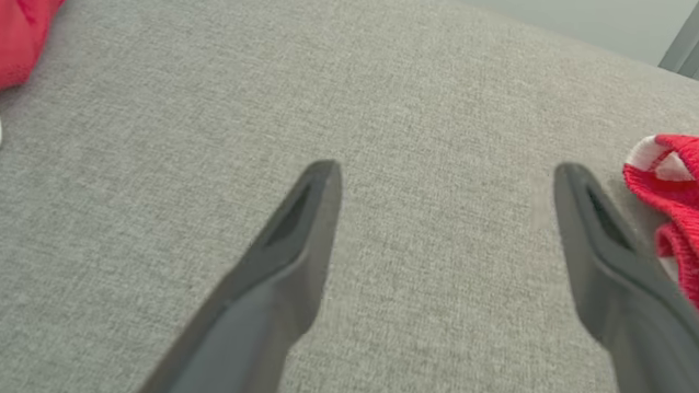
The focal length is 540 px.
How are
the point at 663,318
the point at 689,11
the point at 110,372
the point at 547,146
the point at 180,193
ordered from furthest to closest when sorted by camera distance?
1. the point at 689,11
2. the point at 547,146
3. the point at 180,193
4. the point at 110,372
5. the point at 663,318

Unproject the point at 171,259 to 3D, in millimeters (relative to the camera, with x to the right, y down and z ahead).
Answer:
(-57, 20, 185)

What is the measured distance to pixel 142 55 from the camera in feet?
0.838

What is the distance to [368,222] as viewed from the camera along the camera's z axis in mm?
207

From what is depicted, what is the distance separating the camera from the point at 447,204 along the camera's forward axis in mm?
219

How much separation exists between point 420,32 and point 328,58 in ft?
0.245

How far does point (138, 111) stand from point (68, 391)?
4.47 inches

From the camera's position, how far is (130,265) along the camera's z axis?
182 mm

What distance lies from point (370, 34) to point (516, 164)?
0.396ft

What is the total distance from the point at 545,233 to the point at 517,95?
101 mm

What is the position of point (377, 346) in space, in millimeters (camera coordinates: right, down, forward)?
(9, 47, 175)

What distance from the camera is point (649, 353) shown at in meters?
0.066

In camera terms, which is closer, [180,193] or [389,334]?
[389,334]

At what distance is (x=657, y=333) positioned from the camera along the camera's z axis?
0.066 metres

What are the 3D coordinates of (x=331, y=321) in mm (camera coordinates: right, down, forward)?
(-5, 40, 178)

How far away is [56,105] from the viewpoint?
0.224m

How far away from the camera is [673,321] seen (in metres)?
0.067

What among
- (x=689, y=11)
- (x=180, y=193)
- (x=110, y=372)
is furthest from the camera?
(x=689, y=11)

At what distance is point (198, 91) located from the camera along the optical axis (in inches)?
9.54

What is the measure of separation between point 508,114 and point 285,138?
4.68 inches

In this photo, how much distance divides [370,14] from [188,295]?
216mm

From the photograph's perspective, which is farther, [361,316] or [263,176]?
[263,176]

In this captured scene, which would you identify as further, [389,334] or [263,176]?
[263,176]
